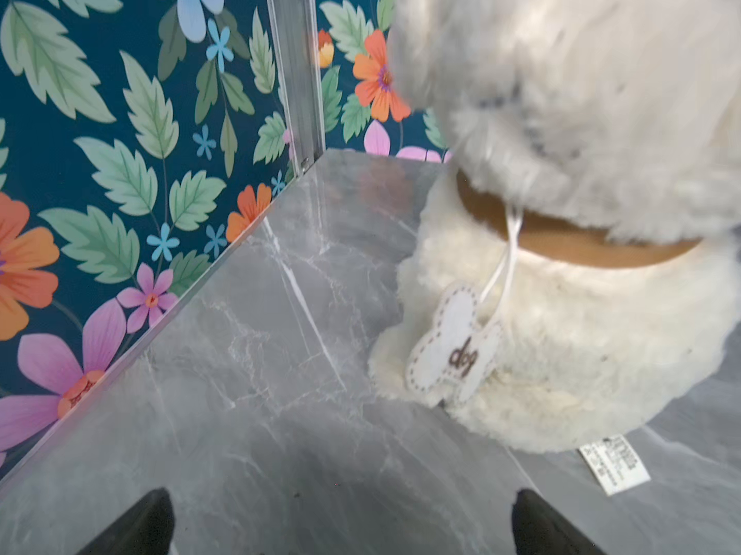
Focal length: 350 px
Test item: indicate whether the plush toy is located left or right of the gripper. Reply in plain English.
Right, no doubt.
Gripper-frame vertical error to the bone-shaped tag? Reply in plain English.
Roughly 2.8 centimeters up.
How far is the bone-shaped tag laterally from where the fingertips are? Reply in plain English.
About 3.3 centimeters right, I think.
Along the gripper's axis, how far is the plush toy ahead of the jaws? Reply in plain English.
1.9 centimeters in the pointing direction.
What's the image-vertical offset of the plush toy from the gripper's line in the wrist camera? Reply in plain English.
The plush toy is 8.9 centimeters up.
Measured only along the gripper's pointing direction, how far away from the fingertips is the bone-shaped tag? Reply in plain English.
Roughly 3.0 centimeters.
